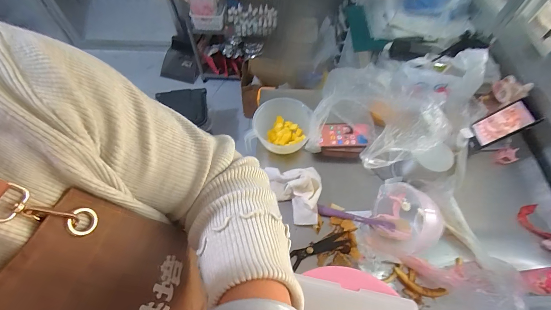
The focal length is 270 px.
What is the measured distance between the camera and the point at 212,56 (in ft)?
5.74

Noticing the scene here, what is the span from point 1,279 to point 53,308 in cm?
3.8

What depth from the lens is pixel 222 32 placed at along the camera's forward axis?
5.226 feet

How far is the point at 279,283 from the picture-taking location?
20.2 cm

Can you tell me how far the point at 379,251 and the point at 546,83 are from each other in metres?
0.72

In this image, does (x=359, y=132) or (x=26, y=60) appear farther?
(x=359, y=132)

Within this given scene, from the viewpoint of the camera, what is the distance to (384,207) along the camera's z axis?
2.191 ft

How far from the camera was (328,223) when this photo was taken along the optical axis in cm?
66.5

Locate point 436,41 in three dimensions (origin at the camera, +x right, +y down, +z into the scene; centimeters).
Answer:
(59.3, -41.8, 100.9)

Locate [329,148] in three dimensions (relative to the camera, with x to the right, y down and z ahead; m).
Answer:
(0.148, -0.017, 0.743)

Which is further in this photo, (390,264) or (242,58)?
(242,58)

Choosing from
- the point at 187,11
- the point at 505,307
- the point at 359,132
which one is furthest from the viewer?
the point at 187,11

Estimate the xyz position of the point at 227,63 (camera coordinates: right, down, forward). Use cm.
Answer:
(-31.0, -58.7, 176.3)

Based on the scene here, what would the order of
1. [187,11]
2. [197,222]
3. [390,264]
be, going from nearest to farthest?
[197,222] → [390,264] → [187,11]

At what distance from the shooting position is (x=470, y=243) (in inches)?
25.08

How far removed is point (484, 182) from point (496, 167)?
5.4 centimetres

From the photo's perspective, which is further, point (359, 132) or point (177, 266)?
point (359, 132)

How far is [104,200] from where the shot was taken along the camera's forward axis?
0.23 meters

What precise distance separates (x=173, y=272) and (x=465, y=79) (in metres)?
0.82

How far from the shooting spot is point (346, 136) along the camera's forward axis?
0.74m

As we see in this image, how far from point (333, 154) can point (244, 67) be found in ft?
3.81

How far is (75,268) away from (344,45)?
1.78m

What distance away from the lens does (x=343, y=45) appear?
1706 millimetres
